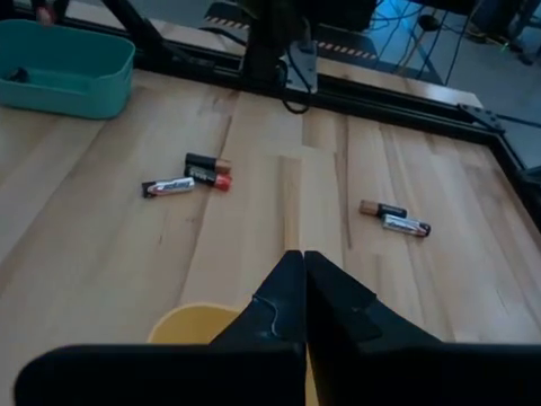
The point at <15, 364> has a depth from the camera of 228 mm.
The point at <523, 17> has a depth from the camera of 4073 mm.
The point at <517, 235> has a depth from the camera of 423 mm.
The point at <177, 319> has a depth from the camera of 220 mm.
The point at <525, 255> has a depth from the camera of 402 mm.
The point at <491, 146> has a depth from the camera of 554 mm.
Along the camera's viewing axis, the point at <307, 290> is 82 mm out.
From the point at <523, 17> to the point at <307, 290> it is 5289 mm.
